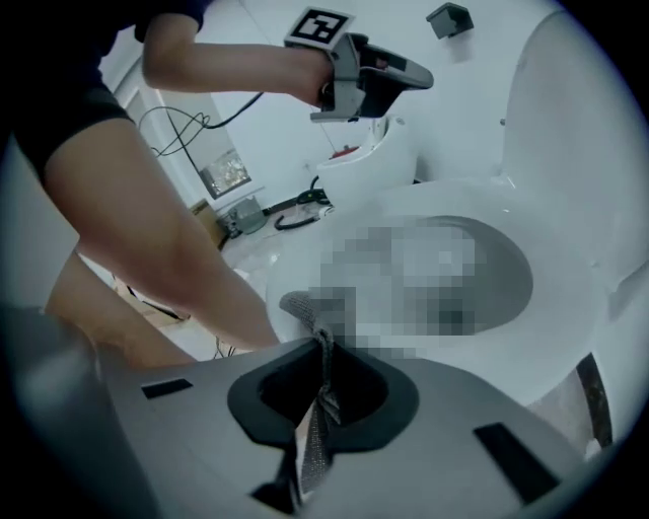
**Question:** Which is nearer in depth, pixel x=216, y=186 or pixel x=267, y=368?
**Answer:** pixel x=267, y=368

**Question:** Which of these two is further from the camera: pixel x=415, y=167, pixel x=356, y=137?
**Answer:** pixel x=356, y=137

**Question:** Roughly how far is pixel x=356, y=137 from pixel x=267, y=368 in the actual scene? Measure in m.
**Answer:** 1.79m

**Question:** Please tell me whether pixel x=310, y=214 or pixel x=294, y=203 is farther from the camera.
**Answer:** pixel x=294, y=203

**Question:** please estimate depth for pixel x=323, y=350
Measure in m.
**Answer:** 0.09m

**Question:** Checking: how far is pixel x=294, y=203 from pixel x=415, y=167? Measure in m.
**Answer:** 1.31m

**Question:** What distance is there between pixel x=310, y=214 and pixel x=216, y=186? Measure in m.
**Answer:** 1.48m

